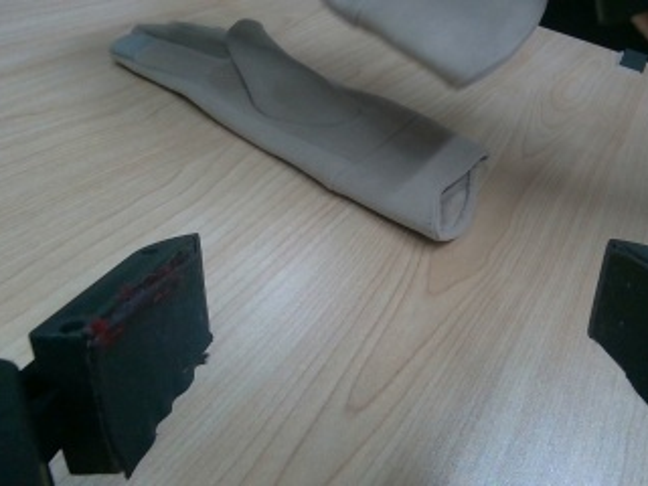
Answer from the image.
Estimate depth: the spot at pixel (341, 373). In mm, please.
About 148 mm.
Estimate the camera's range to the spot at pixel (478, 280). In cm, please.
About 18.1 cm.
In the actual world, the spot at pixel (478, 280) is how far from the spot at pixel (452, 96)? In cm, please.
About 16.3 cm.
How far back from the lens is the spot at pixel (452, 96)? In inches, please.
About 11.5 in.
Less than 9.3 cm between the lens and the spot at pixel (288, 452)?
Nope.
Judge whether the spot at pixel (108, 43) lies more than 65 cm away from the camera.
Nope.
